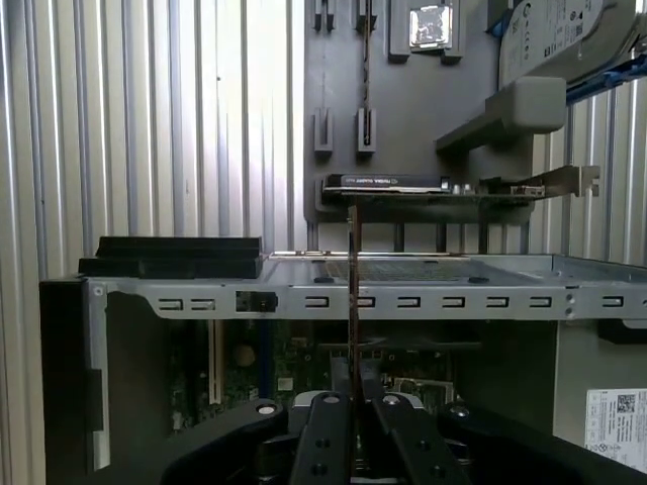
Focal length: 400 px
Figure out whether pixel (x=86, y=186) or pixel (x=442, y=198) is nearer the camera. Tell me briefly.
I'd say pixel (x=442, y=198).
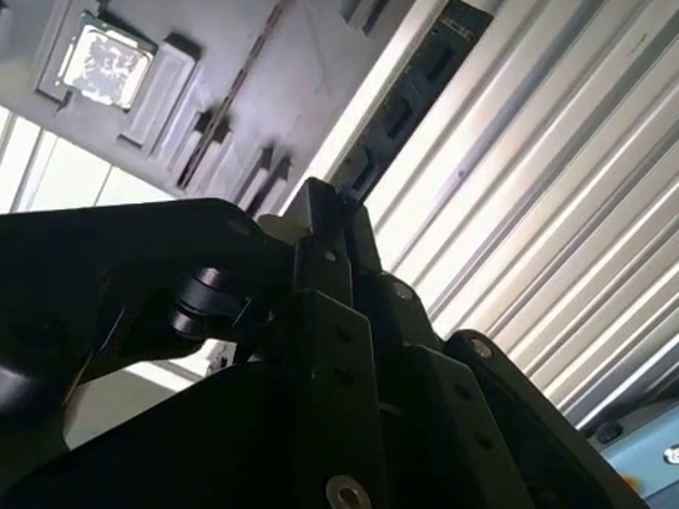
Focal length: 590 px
Figure out whether pixel (x=329, y=281) or the square processor chip located at (x=109, y=64) is nearer the camera. Tell me briefly.
I'd say pixel (x=329, y=281).
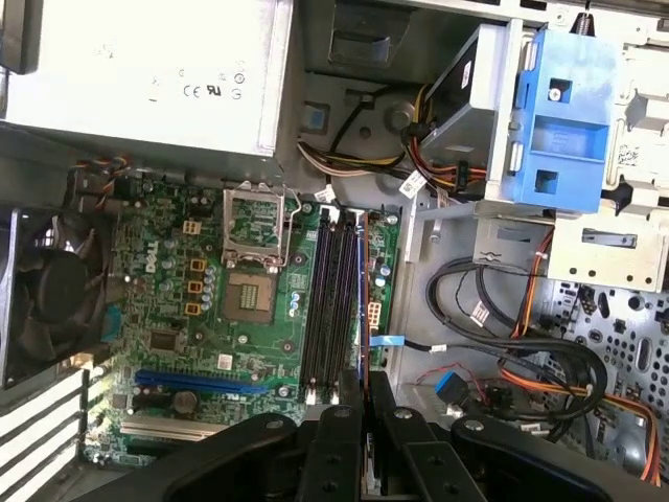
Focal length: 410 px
Figure out whether the blue drive bracket located at (x=559, y=116) or the fan located at (x=47, y=298) is nearer the camera. Tell me briefly.
I'd say the blue drive bracket.
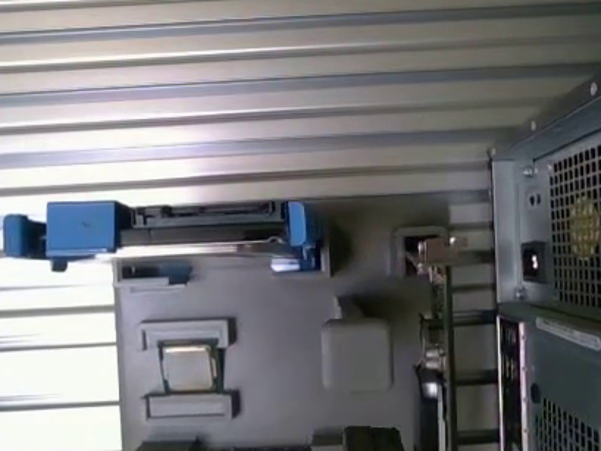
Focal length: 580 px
Figure out whether pixel (x=75, y=149) or pixel (x=581, y=119) is nearer the camera. Tell me briefly.
I'd say pixel (x=581, y=119).
